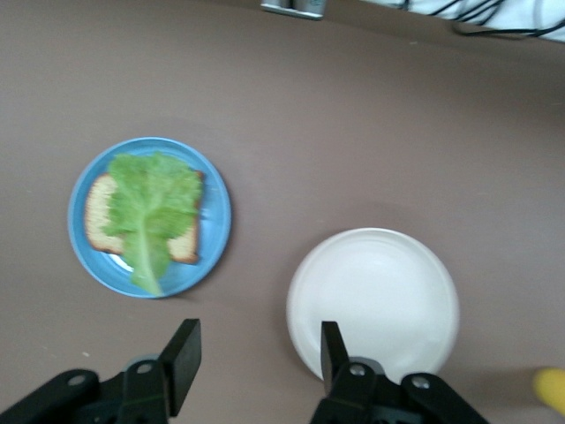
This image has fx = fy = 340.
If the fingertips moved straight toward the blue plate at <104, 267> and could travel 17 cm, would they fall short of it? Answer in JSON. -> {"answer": true}
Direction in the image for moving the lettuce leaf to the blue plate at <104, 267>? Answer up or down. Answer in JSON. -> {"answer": "down"}
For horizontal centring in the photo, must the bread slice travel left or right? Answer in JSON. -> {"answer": "right"}
